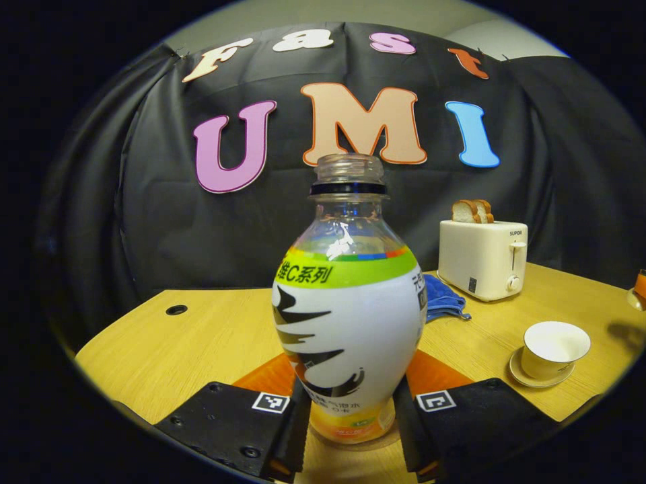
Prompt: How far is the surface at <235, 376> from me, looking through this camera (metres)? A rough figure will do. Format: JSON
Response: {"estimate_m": 0.20}

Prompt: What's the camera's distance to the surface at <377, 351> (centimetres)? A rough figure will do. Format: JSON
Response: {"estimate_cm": 7}

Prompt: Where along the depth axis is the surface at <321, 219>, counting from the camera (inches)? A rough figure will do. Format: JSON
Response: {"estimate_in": 3}

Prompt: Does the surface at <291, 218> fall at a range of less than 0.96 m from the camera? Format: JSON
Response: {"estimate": true}

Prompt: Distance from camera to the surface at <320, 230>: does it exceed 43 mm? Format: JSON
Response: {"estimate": true}

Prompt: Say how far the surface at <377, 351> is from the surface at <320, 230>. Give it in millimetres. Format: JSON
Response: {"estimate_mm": 56}

